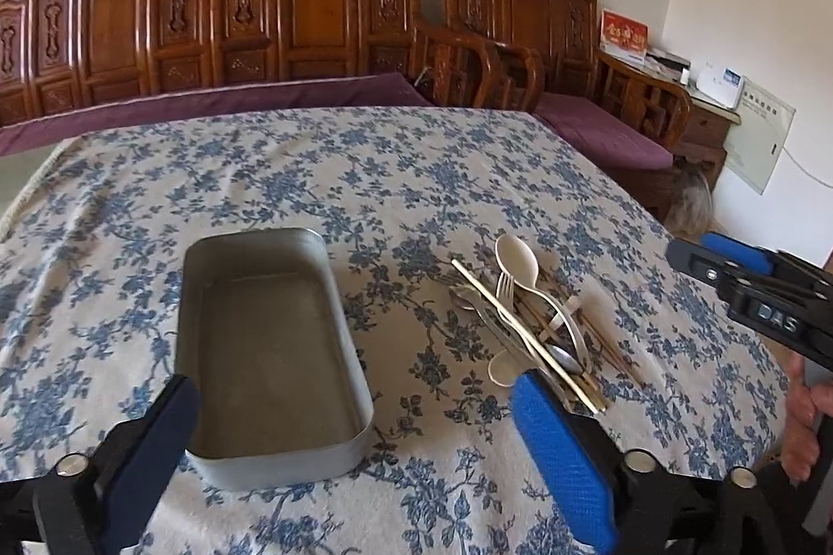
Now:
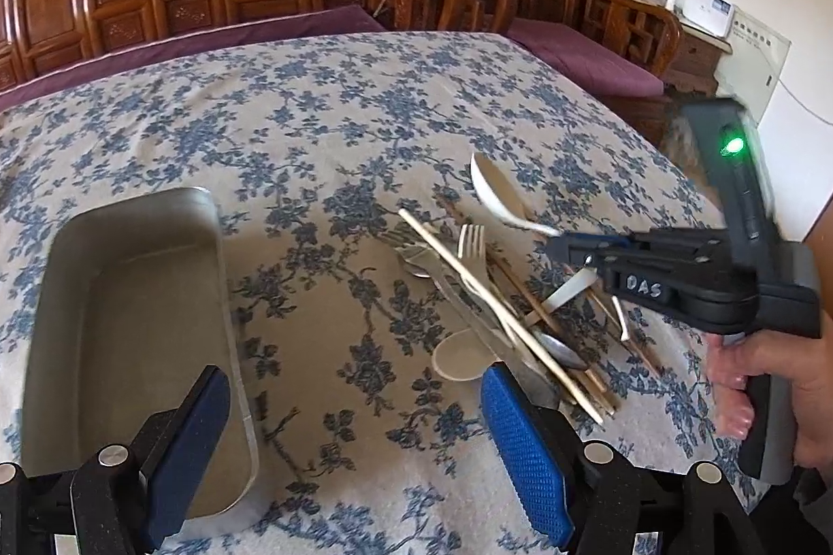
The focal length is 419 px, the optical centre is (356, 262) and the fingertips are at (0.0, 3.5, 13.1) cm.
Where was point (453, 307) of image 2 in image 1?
[491, 331]
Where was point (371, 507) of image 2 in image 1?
[435, 460]
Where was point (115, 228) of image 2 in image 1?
[234, 253]
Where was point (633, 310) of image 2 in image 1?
[624, 342]
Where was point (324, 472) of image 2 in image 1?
[401, 436]
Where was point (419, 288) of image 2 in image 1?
[465, 317]
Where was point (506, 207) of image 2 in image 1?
[529, 264]
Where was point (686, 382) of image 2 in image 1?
[663, 395]
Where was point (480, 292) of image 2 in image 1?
[511, 322]
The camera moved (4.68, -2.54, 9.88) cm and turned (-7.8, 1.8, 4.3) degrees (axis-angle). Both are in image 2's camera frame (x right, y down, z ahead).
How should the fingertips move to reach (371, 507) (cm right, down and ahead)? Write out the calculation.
Same point in image 1: (435, 460)
Lens distortion: significant, but it mostly cancels in the depth
Without the rotation = (435, 460) rotated by (7.8, -1.8, -4.3) degrees = (429, 388)
Disparity in y = 388 - 507 = -119 px
Pixels from centre = 388 - 262 = 126 px
Depth = (focal length * move down - pixels from centre * move ahead) / disparity = (419 * (-2.54) - 126 * 9.88) / (-119) = (-1064.26 - 1244.88) / (-119) = -2309.14 / (-119) = 19.4 cm
Right of the camera ≈ 0.8 cm
Down from the camera ≈ 12.9 cm
From the fingertips = (right, down, depth) - fingertips = (0.8, 12.9, 19.4) - (0.0, 3.5, 13.1) = (0.8, 9.4, 6.3) cm
Is that point where the fingertips would close? no
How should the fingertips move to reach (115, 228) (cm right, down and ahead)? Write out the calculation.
Same point in image 1: (234, 253)
Lens distortion: too large to triangulate
Depth ≈ 26.2 cm
Right of the camera ≈ -17.2 cm
Down from the camera ≈ -2.4 cm
From the fingertips = (right, down, depth) - fingertips = (-17.2, -2.4, 26.2) - (0.0, 3.5, 13.1) = (-17.2, -5.9, 13.1) cm
Is that point where the fingertips would close? no
